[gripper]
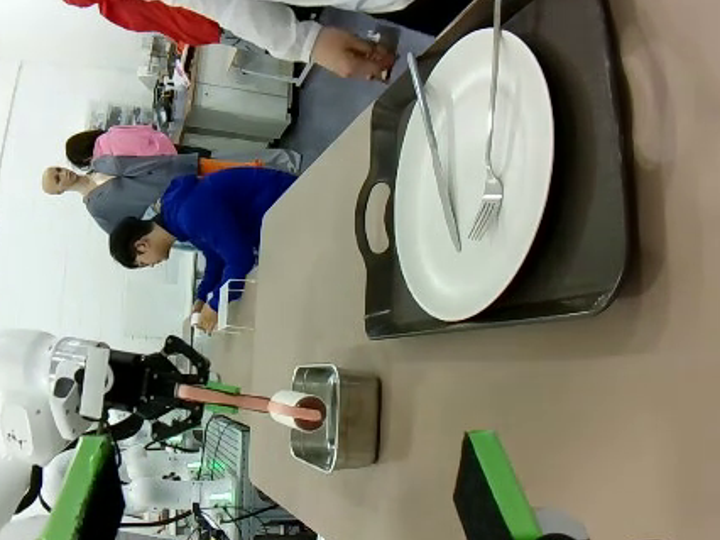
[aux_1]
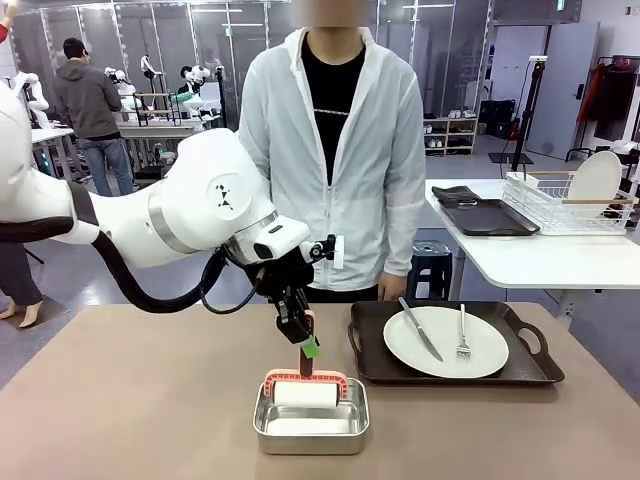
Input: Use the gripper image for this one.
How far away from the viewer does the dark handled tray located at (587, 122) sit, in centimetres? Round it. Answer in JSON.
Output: {"value_cm": 41}
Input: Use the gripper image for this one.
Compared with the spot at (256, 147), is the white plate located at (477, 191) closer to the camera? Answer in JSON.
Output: {"value": true}
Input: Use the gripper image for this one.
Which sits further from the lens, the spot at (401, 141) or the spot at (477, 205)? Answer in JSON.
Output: {"value": "spot at (401, 141)"}
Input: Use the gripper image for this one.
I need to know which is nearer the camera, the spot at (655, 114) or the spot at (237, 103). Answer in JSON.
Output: {"value": "spot at (655, 114)"}
